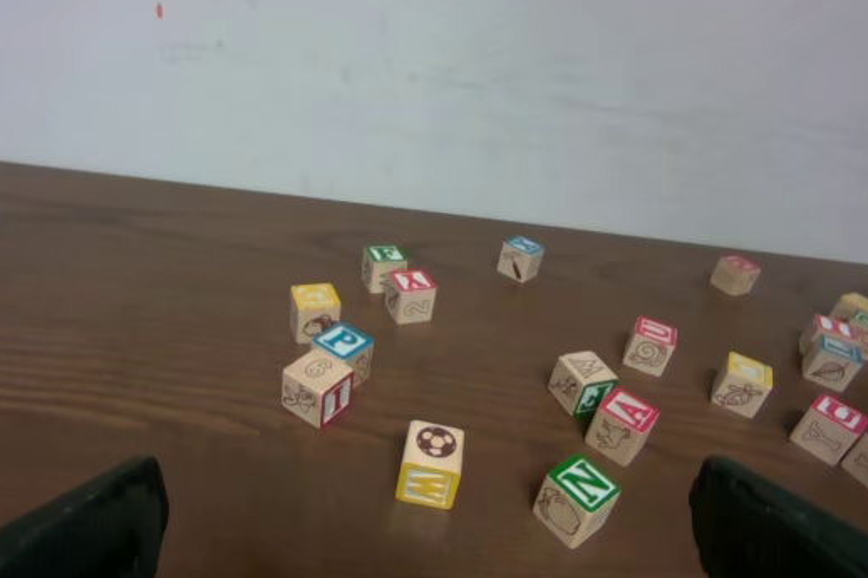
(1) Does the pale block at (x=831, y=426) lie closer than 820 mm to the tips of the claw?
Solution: Yep.
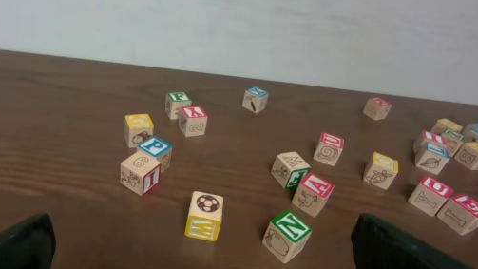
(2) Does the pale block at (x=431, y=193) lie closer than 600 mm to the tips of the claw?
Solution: Yep.
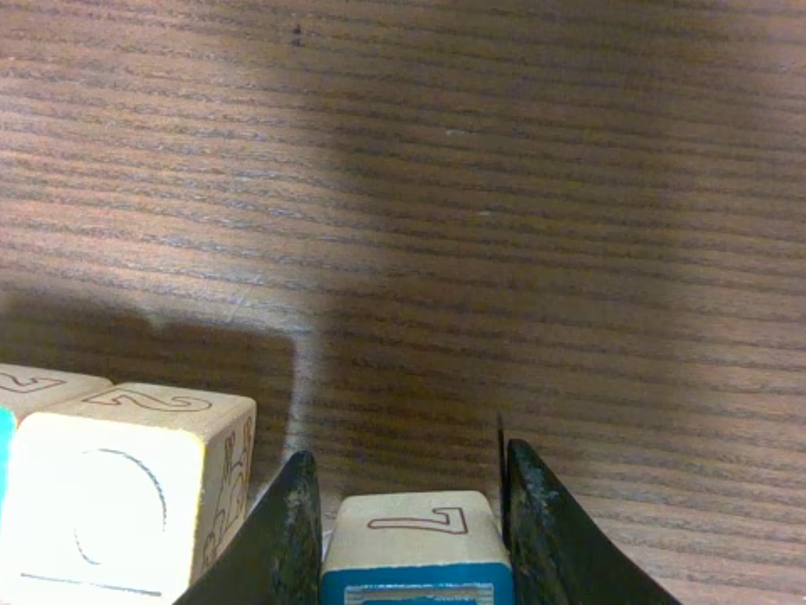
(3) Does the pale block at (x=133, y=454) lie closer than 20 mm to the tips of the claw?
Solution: Nope.
